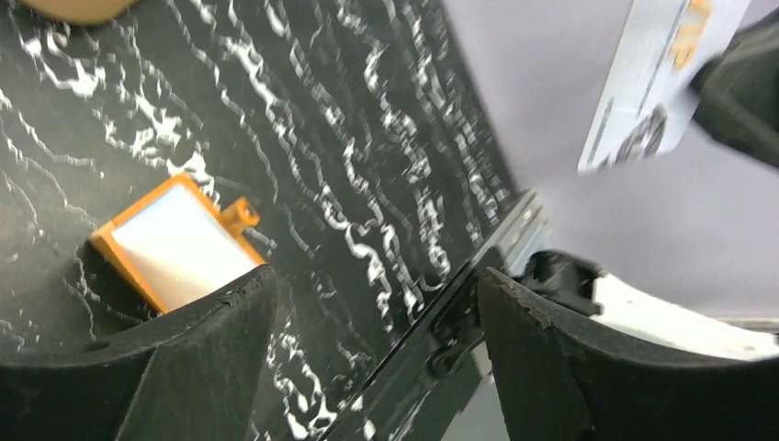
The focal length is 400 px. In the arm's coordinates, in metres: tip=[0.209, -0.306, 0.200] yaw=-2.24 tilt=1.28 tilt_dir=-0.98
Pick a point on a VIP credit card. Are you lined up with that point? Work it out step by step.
VIP credit card: pixel (677, 32)
Where the gripper would land if lowered vertically: (186, 298)
Error right in the picture ≈ 0.041 m
Error up in the picture ≈ 0.073 m
Picture right, in the arm's axes = (cos(yaw), sin(yaw)) = (cos(-2.24), sin(-2.24)) = (-0.620, -0.784)
Picture up, in the arm's axes = (-sin(yaw), cos(yaw)) = (0.784, -0.620)
Move = error right × picture right + error up × picture up = 0.041 × (-0.620, -0.784) + 0.073 × (0.784, -0.620) = (0.032, -0.077) m
Target = tip + move = (0.209, -0.306) + (0.032, -0.077) = (0.241, -0.383) m
Distance to move = √(0.032² + (-0.077)²) = 0.083 m
Lined up (within 0.02 m)? 0.083 ≥ 0.02, so no
